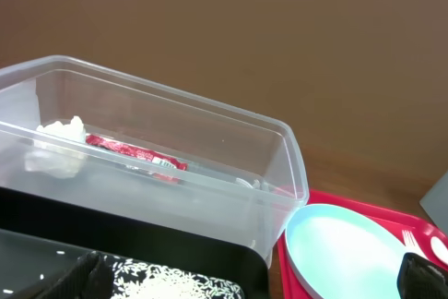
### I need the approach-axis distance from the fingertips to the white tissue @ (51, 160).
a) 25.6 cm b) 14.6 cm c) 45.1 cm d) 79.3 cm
b)

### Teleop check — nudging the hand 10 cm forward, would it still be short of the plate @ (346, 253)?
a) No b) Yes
b)

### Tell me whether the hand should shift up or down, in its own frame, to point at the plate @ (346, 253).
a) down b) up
a)

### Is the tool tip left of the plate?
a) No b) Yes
b)

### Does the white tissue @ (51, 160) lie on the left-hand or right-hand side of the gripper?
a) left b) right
a)

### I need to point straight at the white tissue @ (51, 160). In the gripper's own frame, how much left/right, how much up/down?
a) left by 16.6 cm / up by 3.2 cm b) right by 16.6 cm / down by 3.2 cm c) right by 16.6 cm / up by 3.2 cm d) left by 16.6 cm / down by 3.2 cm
d)

